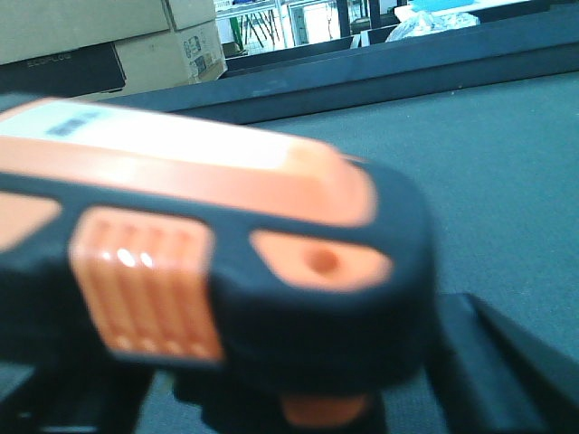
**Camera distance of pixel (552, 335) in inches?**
approximately 9.9 in

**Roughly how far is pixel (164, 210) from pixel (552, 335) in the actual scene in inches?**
approximately 10.1 in

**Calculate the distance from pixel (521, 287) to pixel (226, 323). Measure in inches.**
approximately 10.9 in

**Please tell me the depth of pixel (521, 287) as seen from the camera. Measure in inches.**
approximately 11.4 in

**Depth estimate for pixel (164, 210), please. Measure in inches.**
approximately 2.8 in

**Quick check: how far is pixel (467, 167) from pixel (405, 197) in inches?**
approximately 16.0 in

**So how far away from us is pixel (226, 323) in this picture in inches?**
approximately 2.6 in

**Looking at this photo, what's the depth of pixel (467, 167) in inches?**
approximately 17.7 in

